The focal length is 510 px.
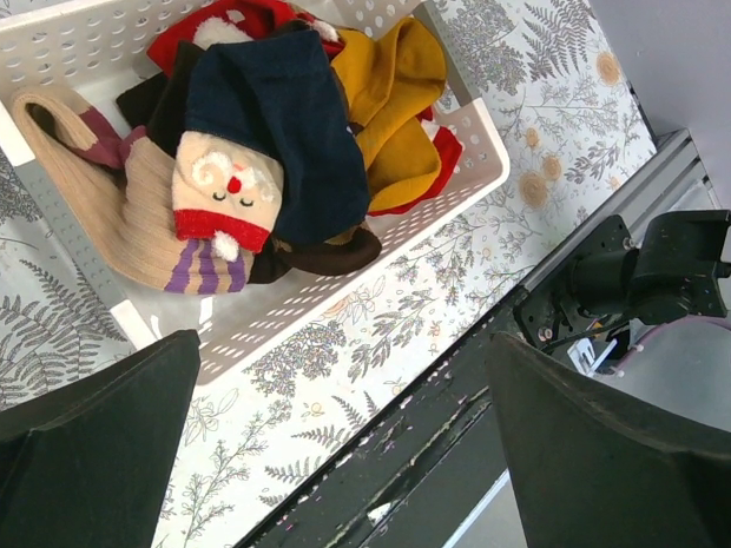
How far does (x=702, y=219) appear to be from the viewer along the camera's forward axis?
42.4 centimetres

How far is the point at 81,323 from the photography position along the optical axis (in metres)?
0.31

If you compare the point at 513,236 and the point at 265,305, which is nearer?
the point at 265,305

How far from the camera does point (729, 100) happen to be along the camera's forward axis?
63.4cm

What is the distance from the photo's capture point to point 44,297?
0.994ft

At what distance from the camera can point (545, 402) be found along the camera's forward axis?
0.350 feet

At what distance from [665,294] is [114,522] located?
453 millimetres

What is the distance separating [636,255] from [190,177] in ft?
1.33

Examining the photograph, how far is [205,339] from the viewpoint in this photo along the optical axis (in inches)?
13.41

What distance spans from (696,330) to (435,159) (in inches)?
18.81

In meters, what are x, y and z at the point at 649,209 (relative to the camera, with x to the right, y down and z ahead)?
(0.345, -0.079, 0.624)

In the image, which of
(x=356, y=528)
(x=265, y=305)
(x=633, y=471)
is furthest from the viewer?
(x=356, y=528)

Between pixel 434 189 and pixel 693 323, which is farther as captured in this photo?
pixel 693 323

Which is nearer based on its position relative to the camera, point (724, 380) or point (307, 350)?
point (307, 350)

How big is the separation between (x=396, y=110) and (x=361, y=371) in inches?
8.00

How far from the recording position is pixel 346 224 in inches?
13.29

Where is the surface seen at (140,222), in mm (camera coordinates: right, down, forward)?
(-123, -28, 272)

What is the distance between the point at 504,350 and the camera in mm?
135

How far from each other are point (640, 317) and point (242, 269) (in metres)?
0.37

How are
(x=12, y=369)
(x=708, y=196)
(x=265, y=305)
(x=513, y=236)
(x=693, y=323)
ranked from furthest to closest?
(x=708, y=196)
(x=693, y=323)
(x=513, y=236)
(x=265, y=305)
(x=12, y=369)

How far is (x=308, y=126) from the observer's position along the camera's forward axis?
0.31 metres

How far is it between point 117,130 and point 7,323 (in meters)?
0.14

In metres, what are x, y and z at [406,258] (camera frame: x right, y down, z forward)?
(0.035, -0.013, 0.439)
